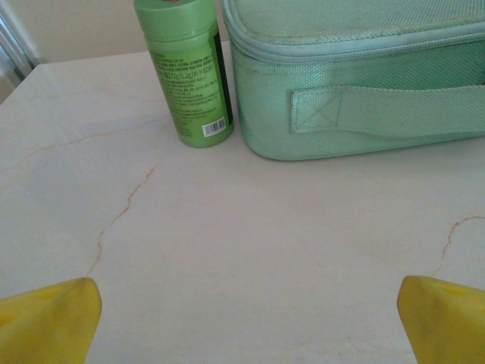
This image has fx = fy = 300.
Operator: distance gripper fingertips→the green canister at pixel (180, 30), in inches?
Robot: ~6.1 in
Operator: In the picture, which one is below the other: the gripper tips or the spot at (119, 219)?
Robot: The gripper tips
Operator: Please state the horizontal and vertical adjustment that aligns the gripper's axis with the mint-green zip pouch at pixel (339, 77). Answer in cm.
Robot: Right 5.3 cm / up 5.2 cm
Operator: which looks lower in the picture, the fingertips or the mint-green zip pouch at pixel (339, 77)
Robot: The fingertips
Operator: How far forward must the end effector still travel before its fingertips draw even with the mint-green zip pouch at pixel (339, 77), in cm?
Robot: ~11.1 cm
